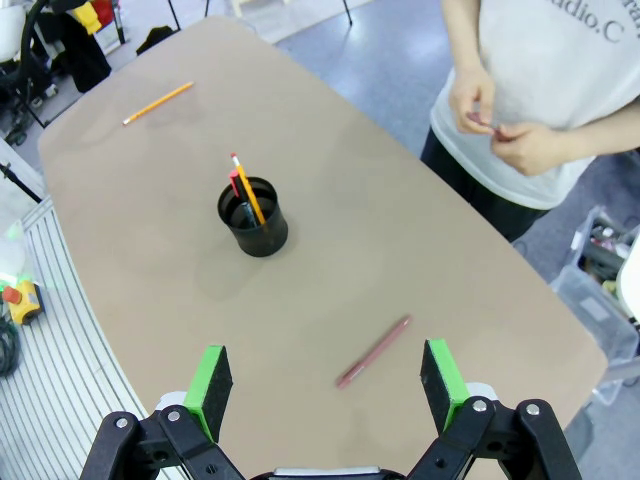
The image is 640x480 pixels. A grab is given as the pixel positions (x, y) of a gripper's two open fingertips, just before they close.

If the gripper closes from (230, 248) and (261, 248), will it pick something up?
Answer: No

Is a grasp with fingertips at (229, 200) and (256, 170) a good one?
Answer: Yes

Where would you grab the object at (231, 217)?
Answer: [[225, 182], [257, 180]]

